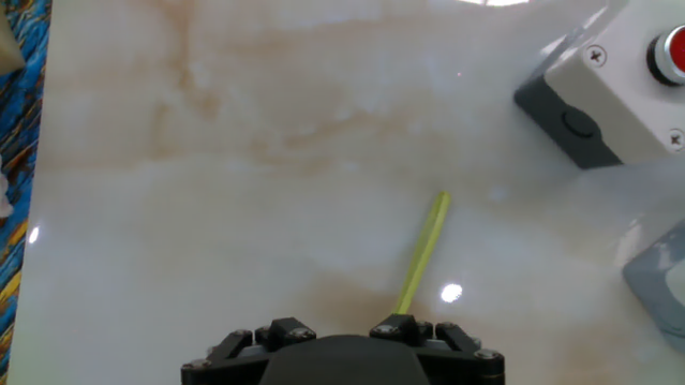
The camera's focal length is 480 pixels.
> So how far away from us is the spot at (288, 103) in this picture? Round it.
31cm.
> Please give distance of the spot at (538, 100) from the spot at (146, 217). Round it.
26cm.
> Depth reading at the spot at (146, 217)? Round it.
30cm.
